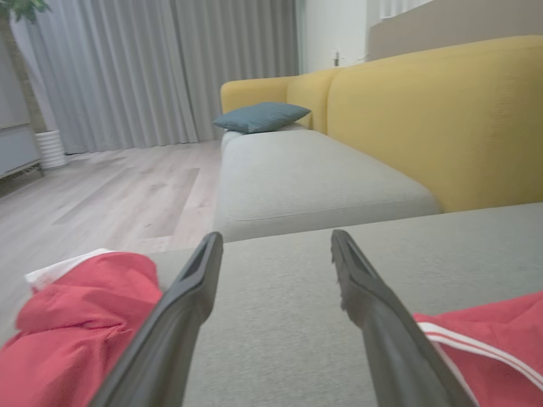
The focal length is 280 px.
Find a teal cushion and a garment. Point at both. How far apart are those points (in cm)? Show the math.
Teal cushion: pixel (259, 116), depth ≈ 168.2 cm
Garment: pixel (535, 339), depth ≈ 20.1 cm
Gap across the image ≈ 76.3 cm
Depth gap = 168.2 - 20.1 = 148.1 cm
Total distance = sqrt(gap across the image^2 + depth gap^2) = sqrt(76.3^2 + 148.1^2) = 166.6 cm
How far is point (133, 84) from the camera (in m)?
3.291
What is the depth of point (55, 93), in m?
3.199
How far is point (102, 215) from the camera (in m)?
1.573
